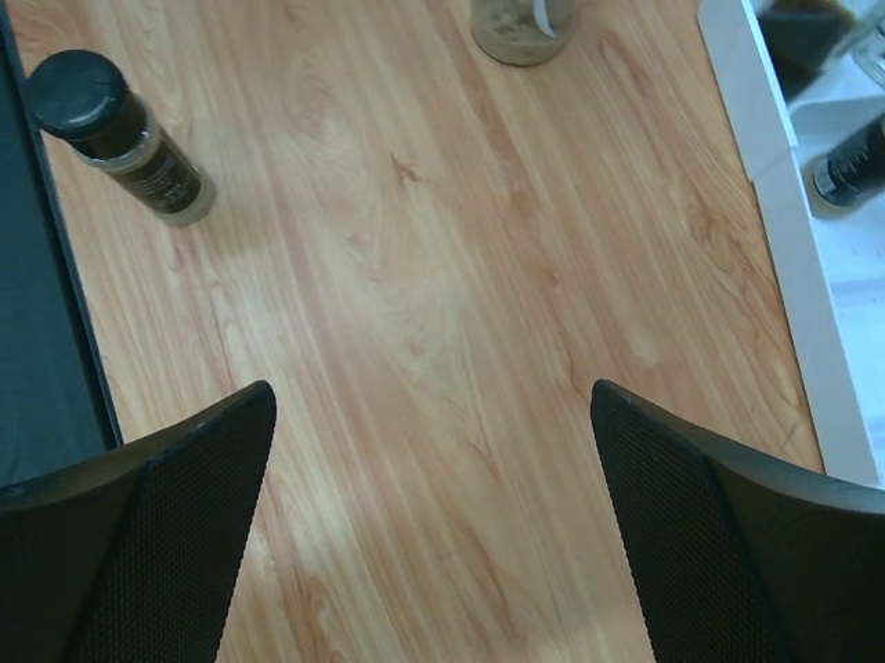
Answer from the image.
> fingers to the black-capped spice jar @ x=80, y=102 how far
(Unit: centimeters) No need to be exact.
20
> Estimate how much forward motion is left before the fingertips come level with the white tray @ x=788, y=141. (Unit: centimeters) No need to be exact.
18
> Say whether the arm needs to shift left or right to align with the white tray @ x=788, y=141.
right
